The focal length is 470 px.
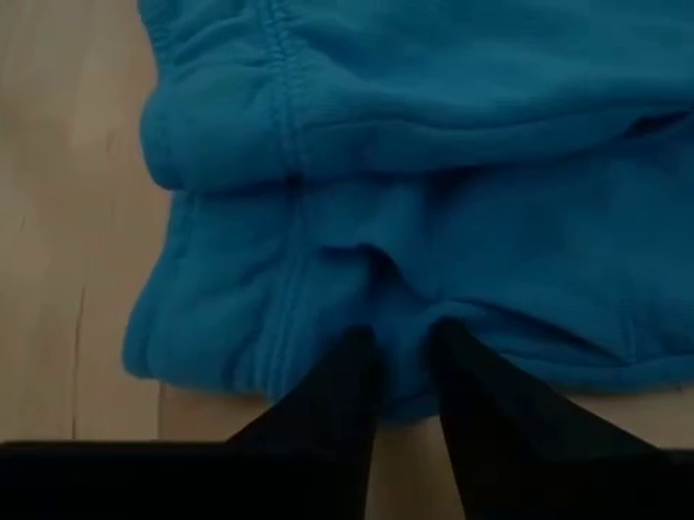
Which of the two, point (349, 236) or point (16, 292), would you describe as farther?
point (16, 292)

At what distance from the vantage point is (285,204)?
11.4 centimetres

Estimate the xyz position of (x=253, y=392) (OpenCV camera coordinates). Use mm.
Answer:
(-21, 30, 108)

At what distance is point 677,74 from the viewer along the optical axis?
100 millimetres

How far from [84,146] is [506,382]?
6.24 inches

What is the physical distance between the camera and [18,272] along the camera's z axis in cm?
15.0

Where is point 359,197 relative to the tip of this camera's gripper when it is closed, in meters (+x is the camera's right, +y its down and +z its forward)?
(-0.011, -0.034, 0.003)

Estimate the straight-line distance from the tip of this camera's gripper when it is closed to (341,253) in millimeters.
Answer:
26

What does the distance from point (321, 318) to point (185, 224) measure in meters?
0.042

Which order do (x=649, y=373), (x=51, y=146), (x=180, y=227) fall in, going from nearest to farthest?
(x=649, y=373) < (x=180, y=227) < (x=51, y=146)

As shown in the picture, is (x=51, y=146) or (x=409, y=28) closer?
(x=409, y=28)

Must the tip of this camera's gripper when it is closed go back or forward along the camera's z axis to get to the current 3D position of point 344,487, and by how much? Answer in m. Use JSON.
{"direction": "back", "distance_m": 0.042}

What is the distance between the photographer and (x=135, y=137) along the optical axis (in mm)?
160

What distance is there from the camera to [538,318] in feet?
0.318

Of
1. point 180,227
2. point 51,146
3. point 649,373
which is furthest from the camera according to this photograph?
point 51,146

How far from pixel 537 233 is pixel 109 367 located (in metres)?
0.114

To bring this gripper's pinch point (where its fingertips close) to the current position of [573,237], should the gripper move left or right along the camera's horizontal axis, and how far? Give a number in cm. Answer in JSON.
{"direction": "right", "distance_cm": 3.6}

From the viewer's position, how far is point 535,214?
10.6 centimetres

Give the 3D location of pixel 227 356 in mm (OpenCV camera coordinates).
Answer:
(-27, 22, 107)

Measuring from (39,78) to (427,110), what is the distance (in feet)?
0.556

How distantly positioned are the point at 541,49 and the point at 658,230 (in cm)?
4.9

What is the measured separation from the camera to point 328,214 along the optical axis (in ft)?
0.363

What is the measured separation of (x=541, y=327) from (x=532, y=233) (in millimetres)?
21

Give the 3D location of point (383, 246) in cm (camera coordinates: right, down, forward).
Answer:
(0.8, -0.3, 10.4)

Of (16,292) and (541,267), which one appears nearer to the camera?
(541,267)

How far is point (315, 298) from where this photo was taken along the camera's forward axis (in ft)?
0.351

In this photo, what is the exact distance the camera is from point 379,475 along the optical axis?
0.096 meters
